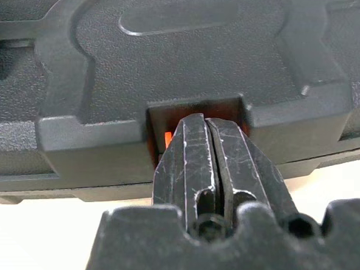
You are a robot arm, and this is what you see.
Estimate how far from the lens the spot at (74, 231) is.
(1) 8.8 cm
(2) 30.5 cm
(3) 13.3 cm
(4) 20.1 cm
3
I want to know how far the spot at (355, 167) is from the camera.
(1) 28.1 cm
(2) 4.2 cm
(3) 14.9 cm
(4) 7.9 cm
3
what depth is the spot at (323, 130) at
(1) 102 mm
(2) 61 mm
1
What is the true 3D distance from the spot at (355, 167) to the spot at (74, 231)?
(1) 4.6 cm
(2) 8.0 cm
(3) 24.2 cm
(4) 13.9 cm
4
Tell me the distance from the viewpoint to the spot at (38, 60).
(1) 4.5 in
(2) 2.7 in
1
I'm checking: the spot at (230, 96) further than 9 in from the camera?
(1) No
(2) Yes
1
